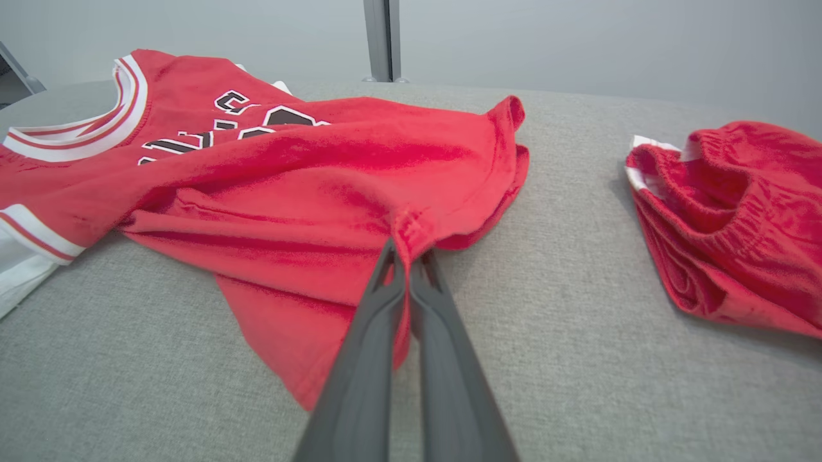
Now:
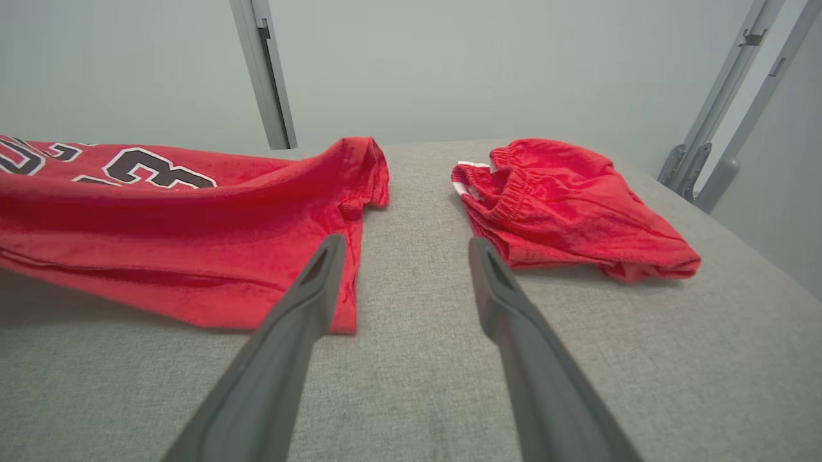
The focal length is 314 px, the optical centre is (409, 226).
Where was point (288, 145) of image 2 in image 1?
[390, 73]
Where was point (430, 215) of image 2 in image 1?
[585, 208]
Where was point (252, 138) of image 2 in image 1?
[353, 63]
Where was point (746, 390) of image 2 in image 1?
out of view
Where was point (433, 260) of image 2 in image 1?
[589, 280]
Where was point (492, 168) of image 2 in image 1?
[685, 154]
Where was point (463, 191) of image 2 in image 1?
[642, 184]
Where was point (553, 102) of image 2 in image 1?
[740, 56]
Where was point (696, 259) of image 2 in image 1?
out of view
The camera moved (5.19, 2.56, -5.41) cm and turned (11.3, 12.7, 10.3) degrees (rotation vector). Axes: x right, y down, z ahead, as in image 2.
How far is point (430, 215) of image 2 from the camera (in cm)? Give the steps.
Same point in image 1: (585, 208)
Lens distortion: small
With the camera's turn undone = (585, 208) rotated by (-11.3, -12.7, -10.3) degrees = (502, 246)
Shift in x = 502 - 430 = 72 px
Pixels from centre = 502 - 409 = 93 px
Depth = (focal length × move right - pixels from centre × move ahead) / shift = (314 × 5.19 - 93 × (-5.41)) / 72 = (1629.66 - (-503.13)) / 72 = 2132.79 / 72 = 29.6 cm
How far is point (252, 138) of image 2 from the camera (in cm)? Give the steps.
Same point in image 1: (353, 63)
Lens distortion: small
With the camera's turn undone = (353, 63) rotated by (-11.3, -12.7, -10.3) degrees = (261, 145)
Shift in x = 261 - 252 = 9 px, too small to triangulate
Depth by eye ≈ 69.7 cm
